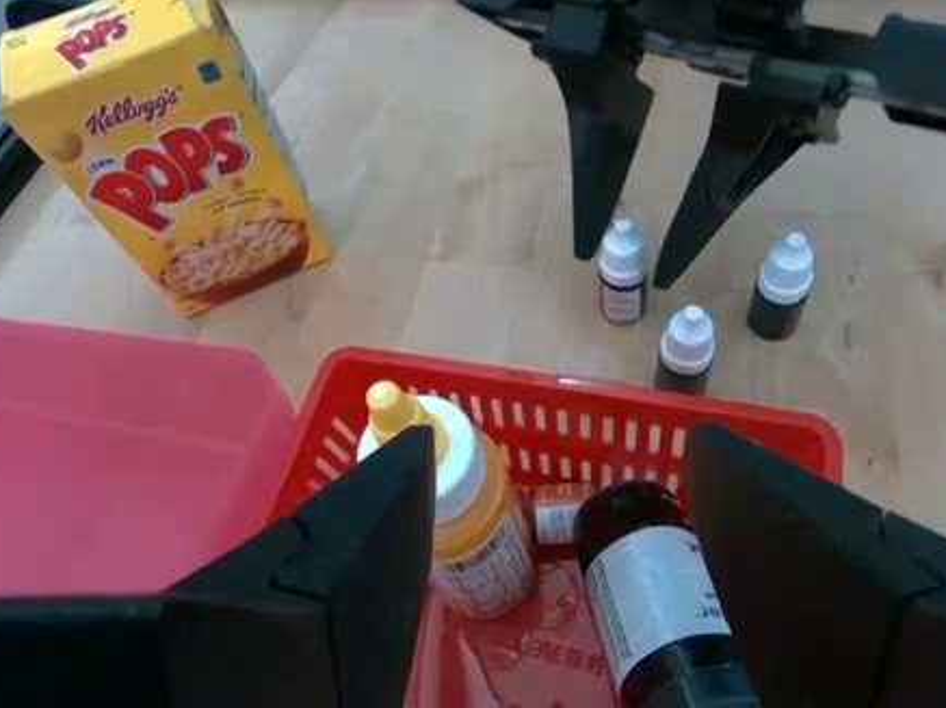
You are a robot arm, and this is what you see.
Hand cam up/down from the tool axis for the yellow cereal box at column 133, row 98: up
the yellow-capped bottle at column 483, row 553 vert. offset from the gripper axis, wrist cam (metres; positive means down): +0.057
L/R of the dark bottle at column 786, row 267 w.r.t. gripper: right
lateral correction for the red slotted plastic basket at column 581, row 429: right
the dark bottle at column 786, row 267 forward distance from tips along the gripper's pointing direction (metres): 0.130
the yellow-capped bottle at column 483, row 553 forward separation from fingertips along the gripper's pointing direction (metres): 0.047
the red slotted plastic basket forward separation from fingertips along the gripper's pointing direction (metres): 0.095
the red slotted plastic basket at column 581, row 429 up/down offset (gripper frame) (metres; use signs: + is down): +0.048
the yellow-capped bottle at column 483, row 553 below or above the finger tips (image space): below
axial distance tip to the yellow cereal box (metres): 0.147
